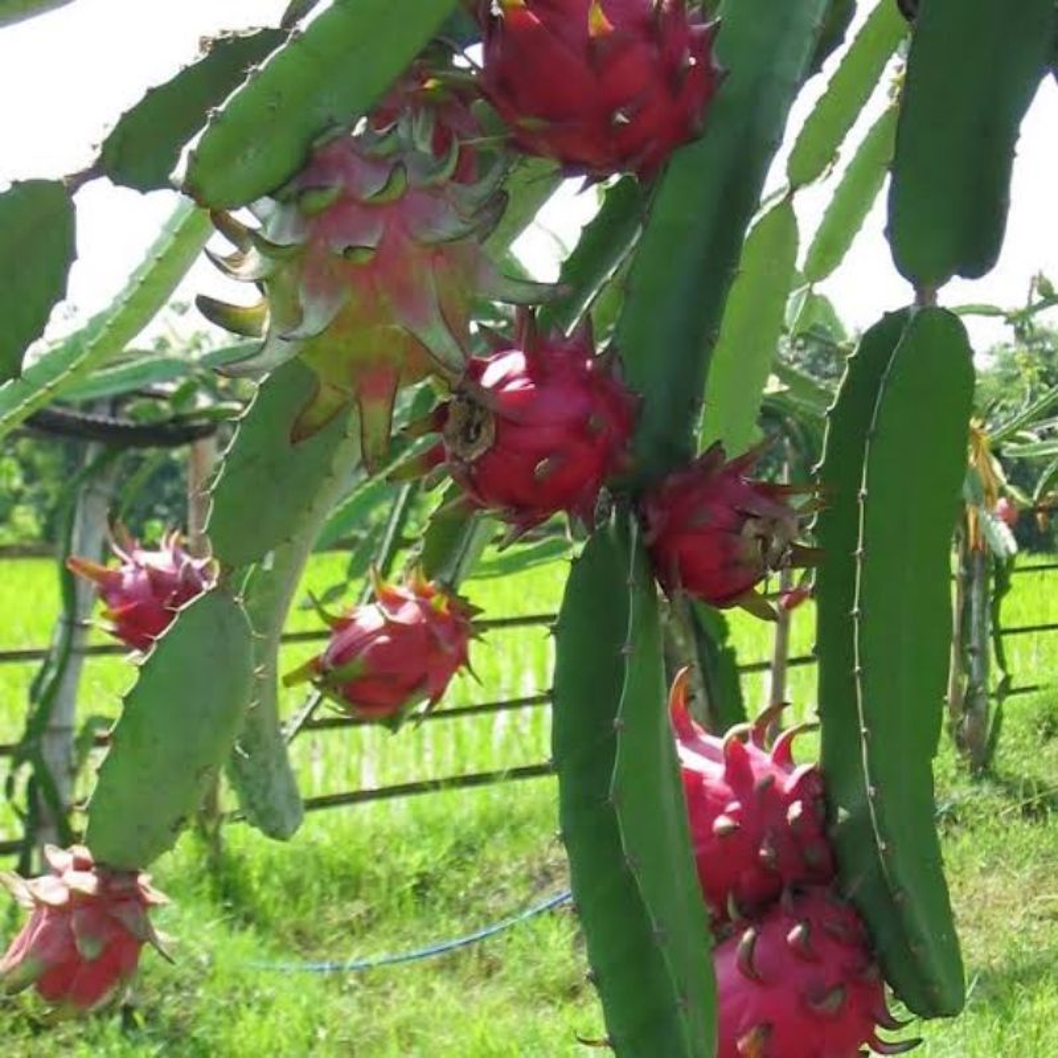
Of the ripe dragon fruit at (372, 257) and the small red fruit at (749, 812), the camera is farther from the small red fruit.
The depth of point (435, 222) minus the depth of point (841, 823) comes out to -185 mm.
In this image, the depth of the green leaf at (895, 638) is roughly 1145 mm.
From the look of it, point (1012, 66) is 1236 mm from the camera.
